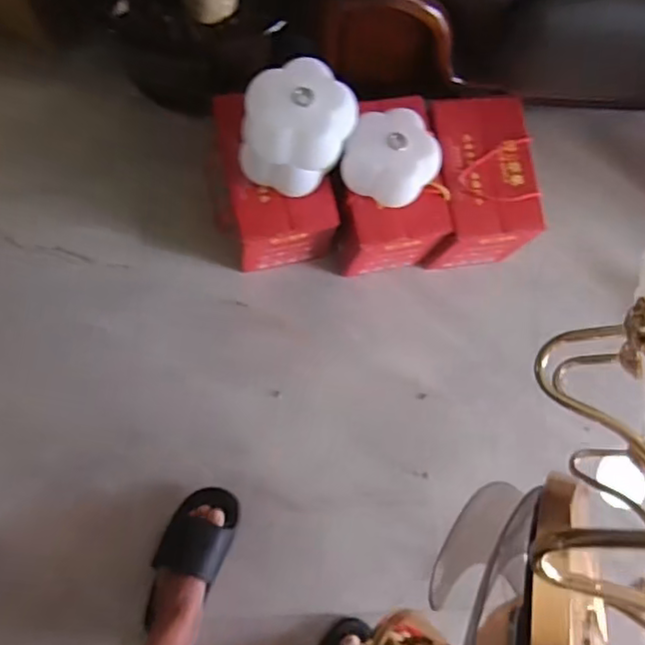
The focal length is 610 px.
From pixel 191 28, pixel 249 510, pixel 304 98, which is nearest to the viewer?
pixel 304 98

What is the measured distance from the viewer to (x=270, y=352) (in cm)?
121.4

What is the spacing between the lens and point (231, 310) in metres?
1.218

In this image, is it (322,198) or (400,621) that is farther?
(322,198)

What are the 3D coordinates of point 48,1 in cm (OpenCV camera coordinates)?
(-48.4, -56.7, 108.1)

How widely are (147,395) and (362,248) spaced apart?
539 mm

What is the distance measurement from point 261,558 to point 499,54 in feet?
3.272

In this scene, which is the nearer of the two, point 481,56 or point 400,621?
point 400,621

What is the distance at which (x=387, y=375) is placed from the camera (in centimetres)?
125.6

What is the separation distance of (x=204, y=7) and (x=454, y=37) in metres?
0.415

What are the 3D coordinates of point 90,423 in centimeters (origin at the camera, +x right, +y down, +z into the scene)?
(-47.0, 20.5, 123.8)

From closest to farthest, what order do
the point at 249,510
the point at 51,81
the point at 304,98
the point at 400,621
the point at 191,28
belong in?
the point at 400,621 < the point at 304,98 < the point at 191,28 < the point at 249,510 < the point at 51,81

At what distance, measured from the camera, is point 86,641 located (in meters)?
1.155

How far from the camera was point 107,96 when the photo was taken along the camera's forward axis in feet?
4.387

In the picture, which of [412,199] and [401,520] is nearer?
[412,199]

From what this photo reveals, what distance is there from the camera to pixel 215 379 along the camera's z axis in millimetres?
1227

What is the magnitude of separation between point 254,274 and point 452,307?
416mm

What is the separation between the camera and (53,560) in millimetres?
1173

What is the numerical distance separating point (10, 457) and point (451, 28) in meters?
1.152

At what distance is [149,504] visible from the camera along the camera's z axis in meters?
1.217

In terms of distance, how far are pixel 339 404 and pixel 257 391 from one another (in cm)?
16.9

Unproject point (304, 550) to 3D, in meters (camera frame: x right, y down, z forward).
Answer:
(-0.035, 0.436, 1.170)

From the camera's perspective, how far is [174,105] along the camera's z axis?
51.86 inches
